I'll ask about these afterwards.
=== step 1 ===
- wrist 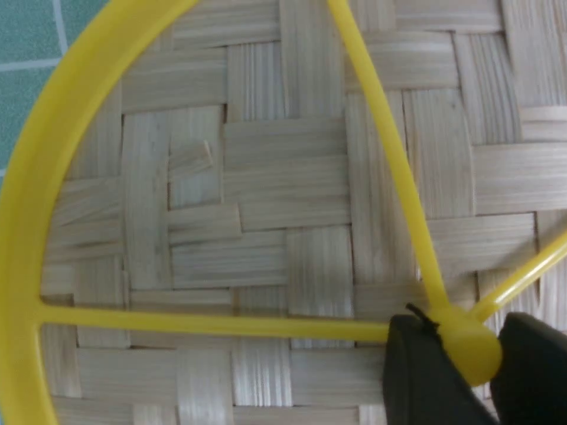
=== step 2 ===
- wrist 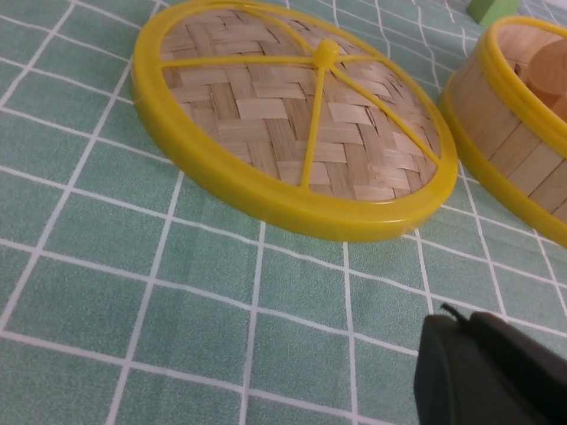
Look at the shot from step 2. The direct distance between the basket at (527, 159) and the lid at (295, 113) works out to 16.1 centimeters.
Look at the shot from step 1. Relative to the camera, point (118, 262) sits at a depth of 13.5 centimeters.
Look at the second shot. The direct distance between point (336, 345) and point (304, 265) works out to 4.3 centimeters.
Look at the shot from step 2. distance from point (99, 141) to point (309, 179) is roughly 10.9 centimeters
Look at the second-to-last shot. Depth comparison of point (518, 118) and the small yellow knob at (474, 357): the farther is point (518, 118).
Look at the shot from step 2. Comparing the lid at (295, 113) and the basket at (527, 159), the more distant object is the basket.
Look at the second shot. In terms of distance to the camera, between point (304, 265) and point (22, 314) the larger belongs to point (304, 265).
